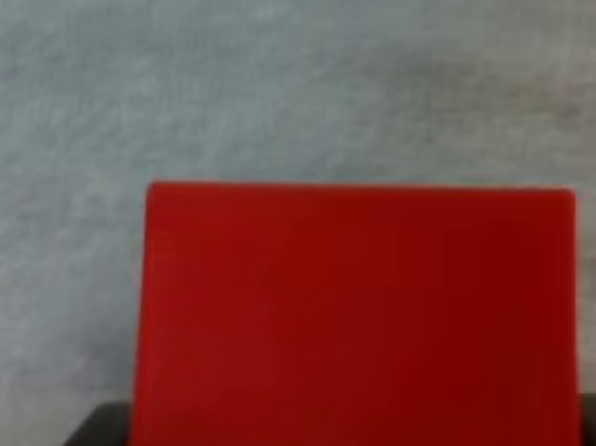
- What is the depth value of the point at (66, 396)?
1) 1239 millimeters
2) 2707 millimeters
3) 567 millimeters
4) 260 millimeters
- 4
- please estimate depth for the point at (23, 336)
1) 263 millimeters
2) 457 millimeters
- 1
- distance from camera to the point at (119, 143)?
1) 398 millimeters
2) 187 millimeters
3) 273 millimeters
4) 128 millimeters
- 3
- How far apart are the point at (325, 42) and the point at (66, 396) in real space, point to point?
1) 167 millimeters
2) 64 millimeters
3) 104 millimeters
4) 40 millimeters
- 3
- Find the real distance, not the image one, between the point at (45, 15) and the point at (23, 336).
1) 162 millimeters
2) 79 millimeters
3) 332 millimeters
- 2
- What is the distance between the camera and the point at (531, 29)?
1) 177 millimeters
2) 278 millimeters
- 2
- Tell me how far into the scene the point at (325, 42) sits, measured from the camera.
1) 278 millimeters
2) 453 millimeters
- 1
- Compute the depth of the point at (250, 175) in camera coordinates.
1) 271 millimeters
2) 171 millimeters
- 1
